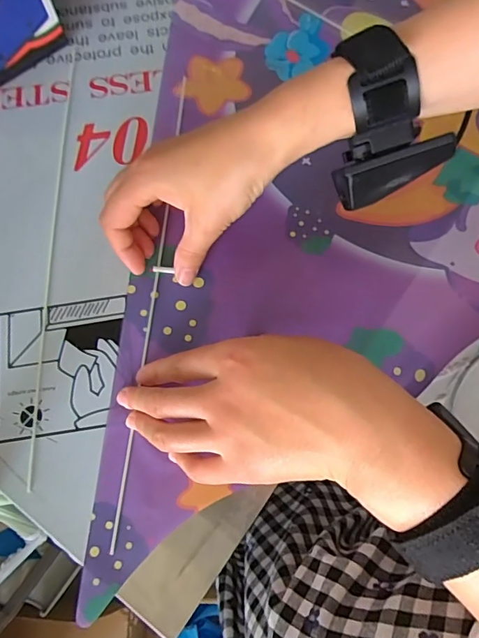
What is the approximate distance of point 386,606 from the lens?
225 mm

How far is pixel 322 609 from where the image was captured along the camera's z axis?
231mm

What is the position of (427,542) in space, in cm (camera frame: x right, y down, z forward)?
(7.8, 9.2, 18.9)

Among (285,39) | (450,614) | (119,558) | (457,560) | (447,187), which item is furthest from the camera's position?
(285,39)

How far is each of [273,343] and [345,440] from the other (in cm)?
6.2

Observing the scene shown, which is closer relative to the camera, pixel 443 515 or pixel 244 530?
pixel 443 515

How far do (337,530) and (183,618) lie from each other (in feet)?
0.345

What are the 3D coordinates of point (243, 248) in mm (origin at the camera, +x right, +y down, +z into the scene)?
(3, -53, 342)

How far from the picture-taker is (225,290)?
0.332 meters

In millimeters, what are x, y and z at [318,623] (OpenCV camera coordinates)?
(39, 151, 227)

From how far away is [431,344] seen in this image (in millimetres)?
315

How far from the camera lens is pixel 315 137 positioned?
0.258 metres

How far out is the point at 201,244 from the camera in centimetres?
29.6

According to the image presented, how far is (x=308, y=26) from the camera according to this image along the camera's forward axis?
0.409 meters

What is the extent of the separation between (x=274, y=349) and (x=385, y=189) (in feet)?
0.419

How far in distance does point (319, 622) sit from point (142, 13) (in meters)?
0.488

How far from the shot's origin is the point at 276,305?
1.080 ft

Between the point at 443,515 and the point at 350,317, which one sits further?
the point at 350,317

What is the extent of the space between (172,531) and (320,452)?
11.8 centimetres

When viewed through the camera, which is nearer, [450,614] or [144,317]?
[450,614]

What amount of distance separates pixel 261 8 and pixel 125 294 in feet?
0.965

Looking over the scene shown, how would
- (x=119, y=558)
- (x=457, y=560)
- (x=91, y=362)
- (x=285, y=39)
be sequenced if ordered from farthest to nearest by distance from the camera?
(x=285, y=39)
(x=91, y=362)
(x=119, y=558)
(x=457, y=560)

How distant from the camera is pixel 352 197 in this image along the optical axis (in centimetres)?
28.2
